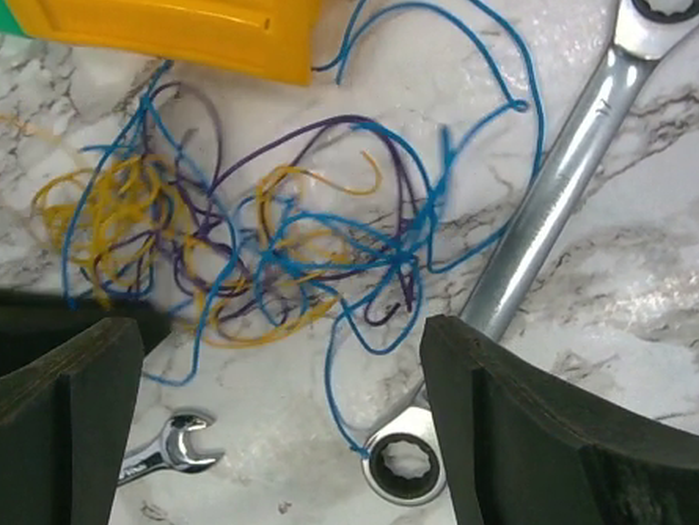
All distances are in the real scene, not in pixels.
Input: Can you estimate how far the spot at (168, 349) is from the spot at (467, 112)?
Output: 0.166 metres
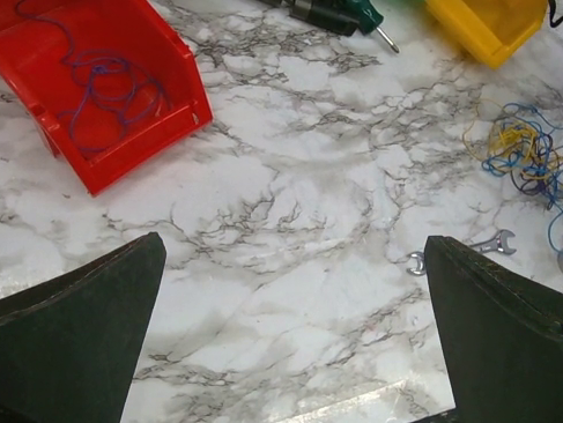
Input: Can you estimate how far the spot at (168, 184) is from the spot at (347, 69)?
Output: 0.236 metres
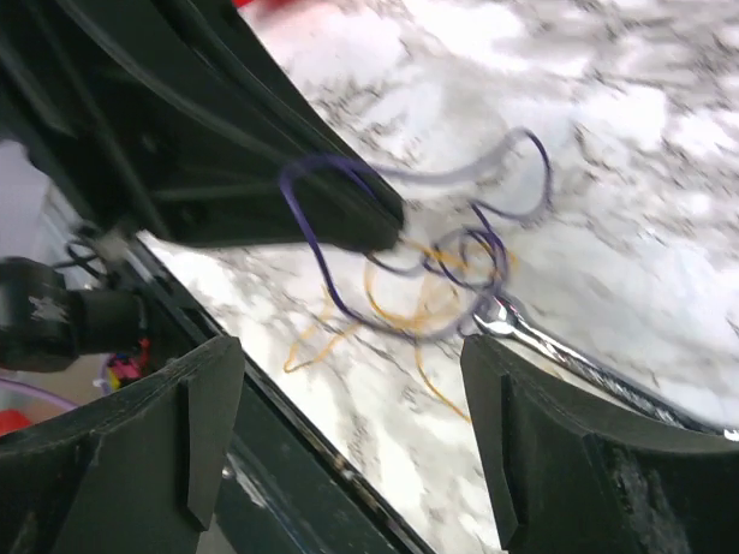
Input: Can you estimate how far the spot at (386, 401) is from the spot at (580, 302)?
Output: 0.134 metres
